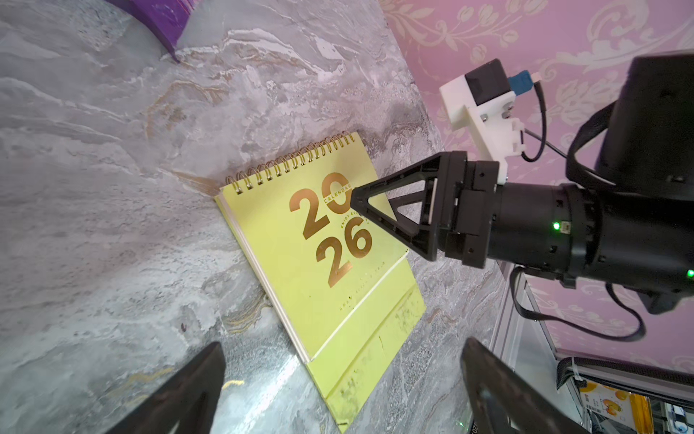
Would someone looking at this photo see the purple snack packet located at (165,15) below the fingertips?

No.

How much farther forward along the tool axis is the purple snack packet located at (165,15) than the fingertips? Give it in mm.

124 mm.

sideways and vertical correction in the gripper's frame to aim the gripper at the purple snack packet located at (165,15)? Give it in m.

Left 0.111 m; up 0.123 m.

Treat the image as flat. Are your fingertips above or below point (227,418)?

Above.

